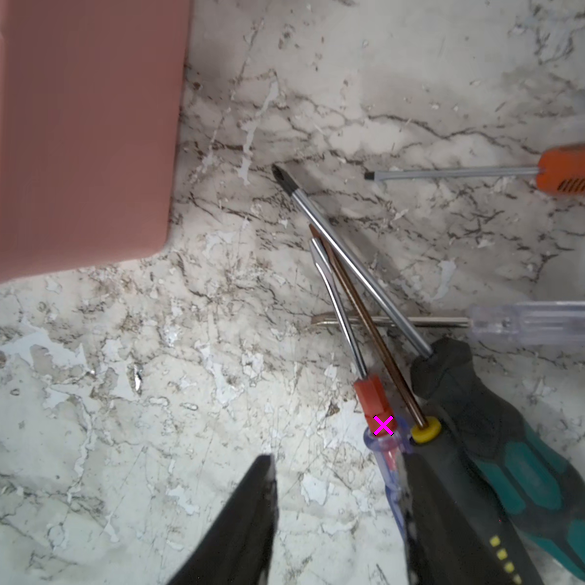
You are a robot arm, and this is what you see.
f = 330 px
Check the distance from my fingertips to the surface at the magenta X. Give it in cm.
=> Approximately 5.0 centimetres
